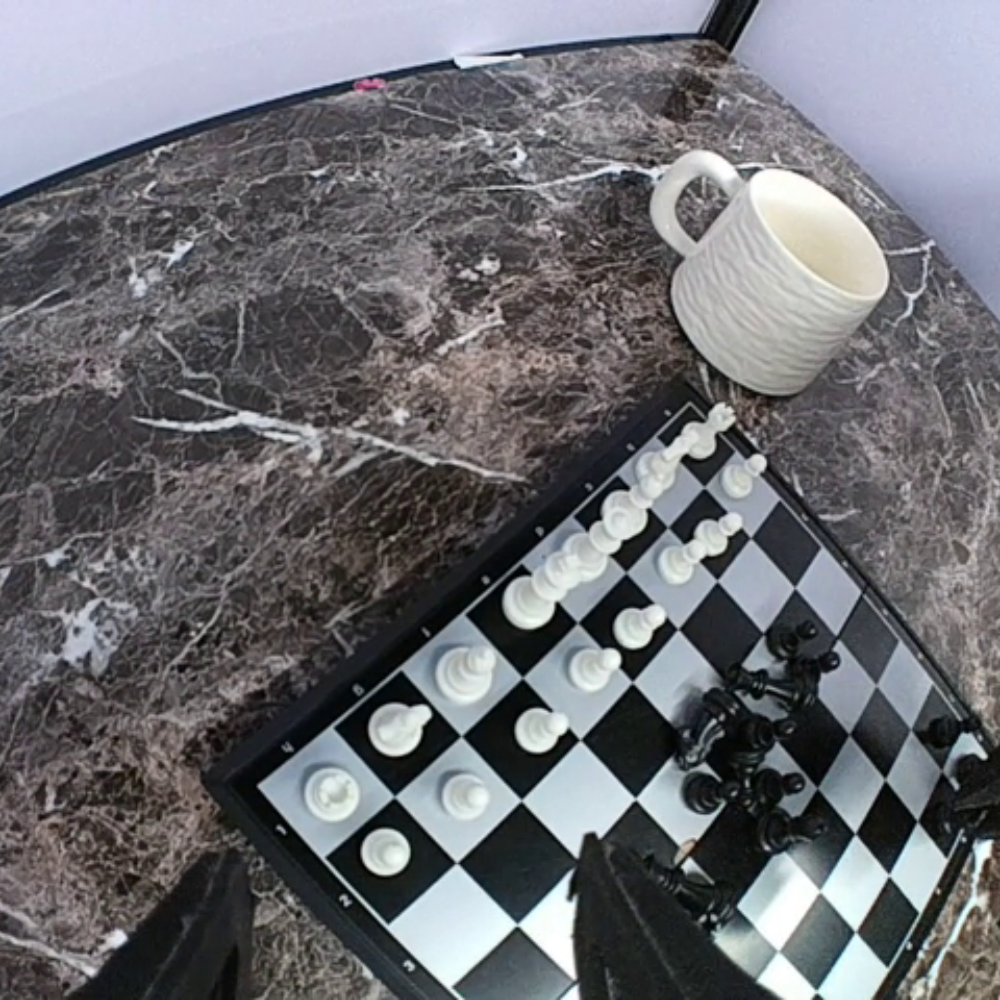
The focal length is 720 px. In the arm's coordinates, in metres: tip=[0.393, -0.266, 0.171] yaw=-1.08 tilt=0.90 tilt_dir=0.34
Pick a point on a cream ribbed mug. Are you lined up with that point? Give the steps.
Cream ribbed mug: pixel (780, 271)
Where the gripper would land if lowered vertically: (333, 857)
Offset right in the image ≈ 0.195 m
Offset up in the image ≈ 0.233 m
Image right, in the arm's axes = (cos(yaw), sin(yaw)) = (cos(-1.08), sin(-1.08)) = (0.471, -0.882)
Image up, in the arm's axes = (-sin(yaw), cos(yaw)) = (0.882, 0.471)
Move = offset right × image right + offset up × image up = 0.195 × (0.471, -0.882) + 0.233 × (0.882, 0.471) = (0.297, -0.062) m
New position = tip + move = (0.393, -0.266) + (0.297, -0.062) = (0.690, -0.328) m
Distance to move = √(0.297² + (-0.062)²) = 0.303 m
Lined up (within 0.02 m)? 0.303 ≥ 0.02, so no
